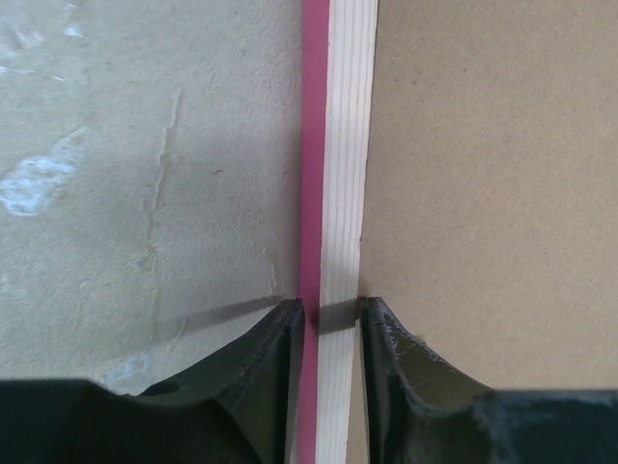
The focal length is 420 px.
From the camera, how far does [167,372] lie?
0.151 m

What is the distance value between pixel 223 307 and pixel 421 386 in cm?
9.3

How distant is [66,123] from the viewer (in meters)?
0.113

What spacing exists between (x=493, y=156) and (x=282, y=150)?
8.6 cm

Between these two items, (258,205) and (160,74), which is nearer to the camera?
(160,74)

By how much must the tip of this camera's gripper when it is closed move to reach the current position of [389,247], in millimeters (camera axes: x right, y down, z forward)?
(23, -20, 11)

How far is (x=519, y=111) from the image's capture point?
156 millimetres

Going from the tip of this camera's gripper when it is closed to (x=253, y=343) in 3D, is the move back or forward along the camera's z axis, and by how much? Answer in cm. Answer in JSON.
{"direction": "back", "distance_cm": 4.8}

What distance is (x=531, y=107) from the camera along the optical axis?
6.17 inches

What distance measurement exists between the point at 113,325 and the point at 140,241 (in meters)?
0.030

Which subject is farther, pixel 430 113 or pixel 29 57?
pixel 430 113

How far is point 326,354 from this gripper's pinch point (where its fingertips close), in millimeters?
19

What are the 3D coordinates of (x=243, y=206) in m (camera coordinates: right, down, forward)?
(-0.021, -0.008, 0.138)

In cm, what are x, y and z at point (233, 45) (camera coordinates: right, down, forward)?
(-2.1, -5.2, 12.0)

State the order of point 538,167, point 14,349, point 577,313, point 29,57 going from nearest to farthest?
point 29,57, point 14,349, point 538,167, point 577,313

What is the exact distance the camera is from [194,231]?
0.444 ft

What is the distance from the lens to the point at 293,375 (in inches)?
5.20

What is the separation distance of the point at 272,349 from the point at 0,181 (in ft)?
0.266

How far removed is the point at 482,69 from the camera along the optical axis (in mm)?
142

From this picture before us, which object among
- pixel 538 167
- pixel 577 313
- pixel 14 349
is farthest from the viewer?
pixel 577 313

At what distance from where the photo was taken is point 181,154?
0.126 meters

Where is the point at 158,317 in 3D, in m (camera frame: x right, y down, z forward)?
(-0.049, 0.028, 0.142)

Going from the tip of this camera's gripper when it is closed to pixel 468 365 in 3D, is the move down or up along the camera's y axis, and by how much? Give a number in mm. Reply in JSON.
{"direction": "down", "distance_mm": 43}

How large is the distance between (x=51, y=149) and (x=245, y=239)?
5.8 cm

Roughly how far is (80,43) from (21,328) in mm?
81

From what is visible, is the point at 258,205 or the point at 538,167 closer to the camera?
the point at 258,205

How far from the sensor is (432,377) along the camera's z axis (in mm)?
75
